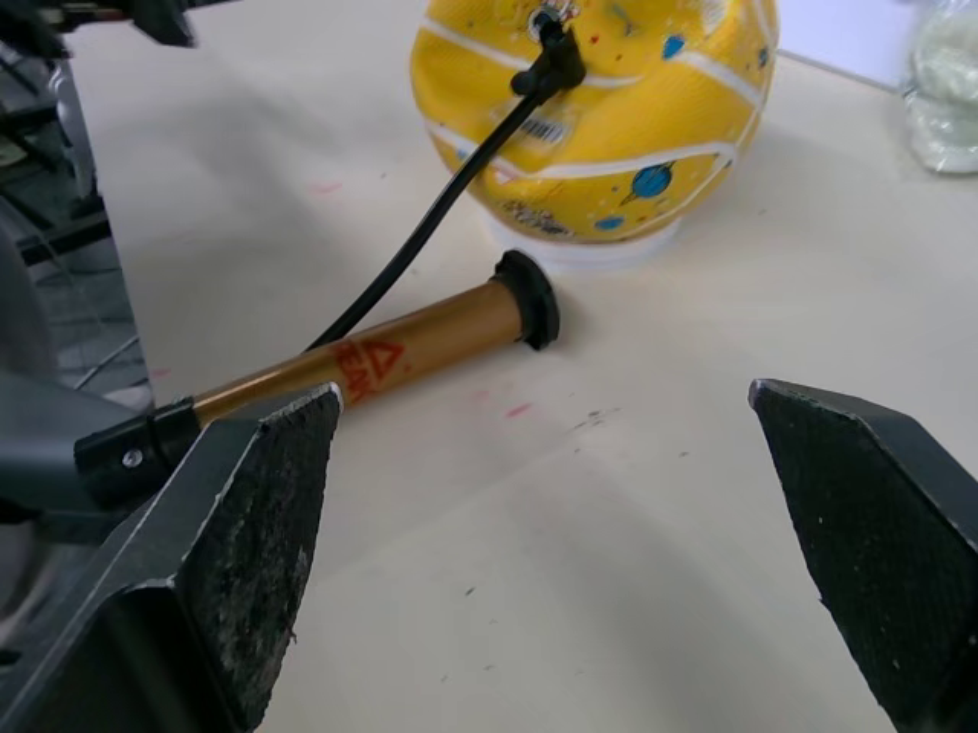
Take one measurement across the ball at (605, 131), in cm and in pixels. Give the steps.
Physical size ≈ 14.9 cm
Opposite edges: (428, 131), (754, 131)
Apparent size = 754 - 428 = 326 px
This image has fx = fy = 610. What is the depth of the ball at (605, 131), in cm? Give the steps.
Depth = focal length × physical size / apparent size = 610 × 14.9 / 326 = 27.9 cm
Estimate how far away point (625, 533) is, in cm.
21.6
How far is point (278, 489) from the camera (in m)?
0.076
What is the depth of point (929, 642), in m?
0.063
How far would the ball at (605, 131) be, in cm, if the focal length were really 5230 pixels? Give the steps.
Depth = focal length × physical size / apparent size = 5230 × 14.9 / 326 = 239.0 cm
